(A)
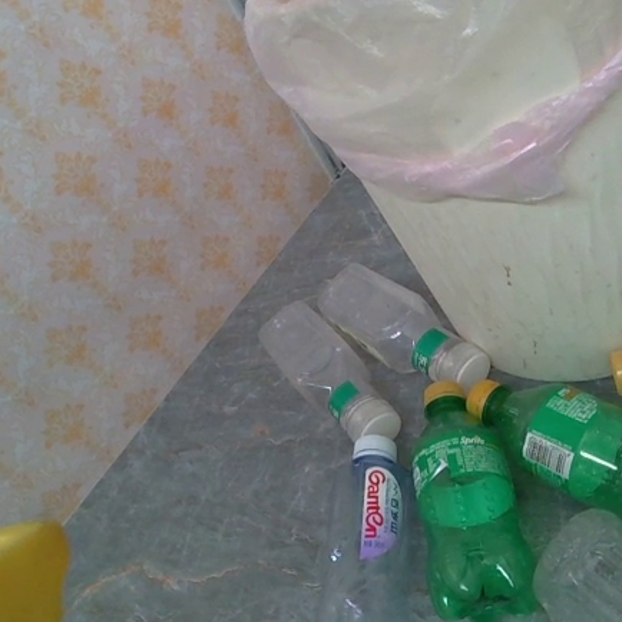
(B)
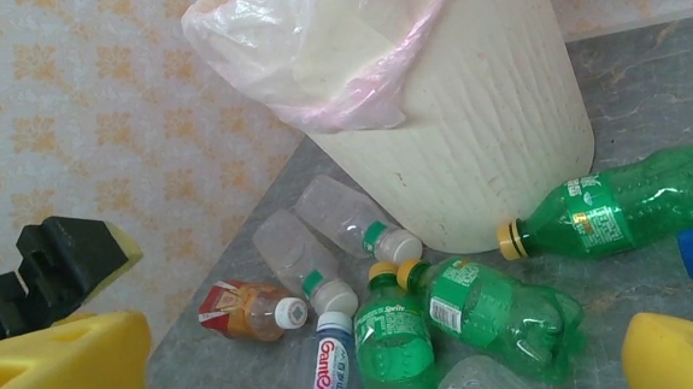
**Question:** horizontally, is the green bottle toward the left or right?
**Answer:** right

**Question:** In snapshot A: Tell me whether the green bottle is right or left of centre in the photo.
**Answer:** right

